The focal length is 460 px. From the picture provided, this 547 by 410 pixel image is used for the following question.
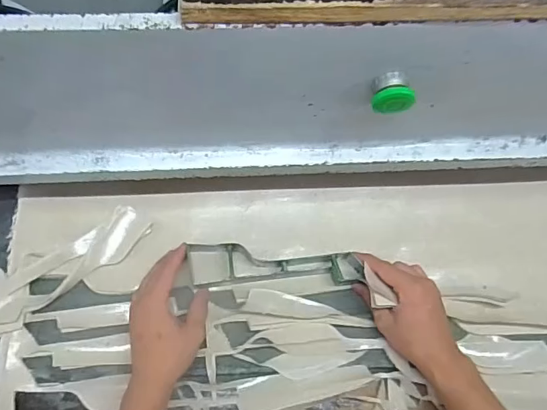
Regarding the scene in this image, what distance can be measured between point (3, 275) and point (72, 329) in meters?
0.108

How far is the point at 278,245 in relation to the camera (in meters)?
0.590

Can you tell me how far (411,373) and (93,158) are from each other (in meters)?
0.434

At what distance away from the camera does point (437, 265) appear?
23.50 inches

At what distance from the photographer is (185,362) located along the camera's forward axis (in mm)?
492

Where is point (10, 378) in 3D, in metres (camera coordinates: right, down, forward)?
(-0.297, 0.194, 0.517)

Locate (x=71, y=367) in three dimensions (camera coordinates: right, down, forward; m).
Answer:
(-0.229, 0.183, 0.521)

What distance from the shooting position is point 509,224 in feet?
2.043

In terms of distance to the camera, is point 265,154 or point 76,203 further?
point 76,203

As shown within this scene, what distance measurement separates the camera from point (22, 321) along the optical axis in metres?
0.534

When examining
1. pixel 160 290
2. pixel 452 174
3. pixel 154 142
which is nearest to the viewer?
pixel 160 290

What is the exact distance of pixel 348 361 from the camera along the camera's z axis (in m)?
0.546

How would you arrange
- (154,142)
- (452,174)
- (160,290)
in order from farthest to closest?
(154,142), (452,174), (160,290)

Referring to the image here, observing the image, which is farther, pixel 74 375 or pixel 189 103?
pixel 189 103

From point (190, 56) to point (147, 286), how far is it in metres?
0.381

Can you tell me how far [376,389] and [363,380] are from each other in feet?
0.090

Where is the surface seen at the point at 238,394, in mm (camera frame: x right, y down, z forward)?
(-41, 211, 526)

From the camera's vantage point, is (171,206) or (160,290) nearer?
(160,290)

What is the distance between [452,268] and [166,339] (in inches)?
14.17

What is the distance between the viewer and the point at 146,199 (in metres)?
0.597

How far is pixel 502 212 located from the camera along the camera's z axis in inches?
24.66

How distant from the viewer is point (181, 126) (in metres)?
0.756

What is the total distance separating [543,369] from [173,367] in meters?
0.415
